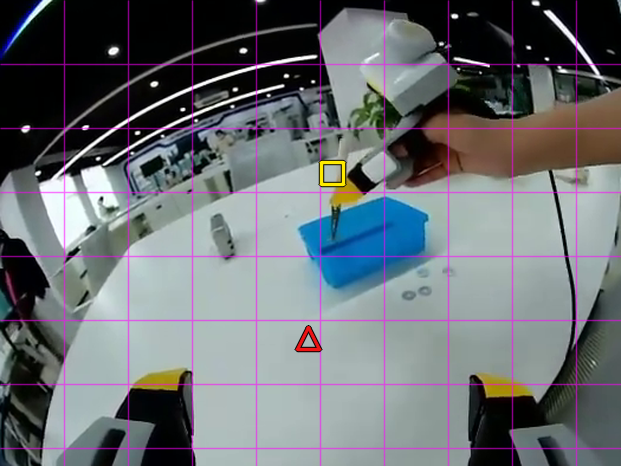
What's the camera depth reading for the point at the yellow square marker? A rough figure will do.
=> 35 inches
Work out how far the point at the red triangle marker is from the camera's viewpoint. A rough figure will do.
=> 10 inches
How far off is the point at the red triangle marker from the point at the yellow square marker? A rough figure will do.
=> 28 inches
